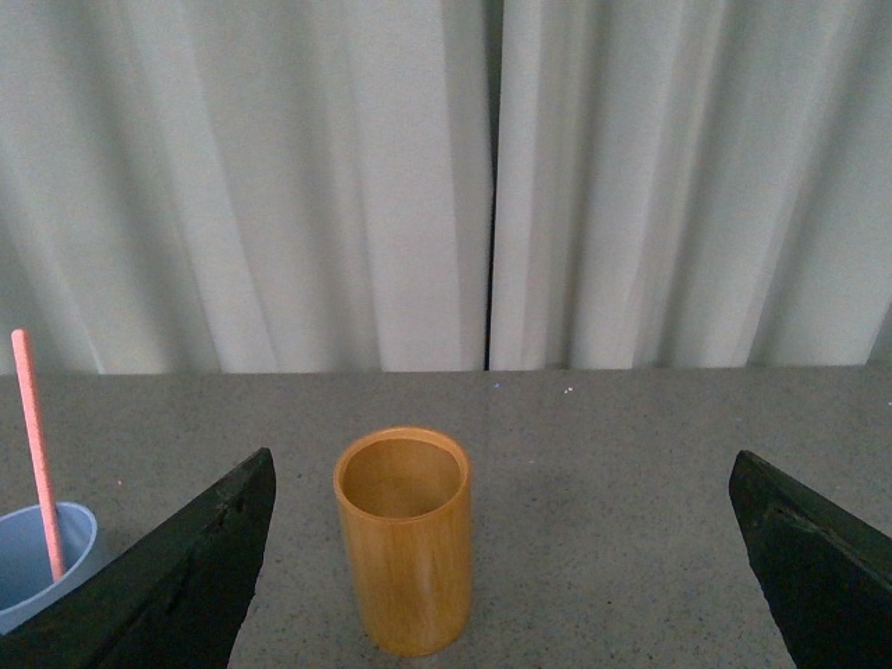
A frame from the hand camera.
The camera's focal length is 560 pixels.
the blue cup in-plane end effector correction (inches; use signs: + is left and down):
+11, +9
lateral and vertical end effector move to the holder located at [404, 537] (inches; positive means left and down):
+1, +7
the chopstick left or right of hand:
left
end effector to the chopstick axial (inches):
7
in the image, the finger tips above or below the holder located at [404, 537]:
above
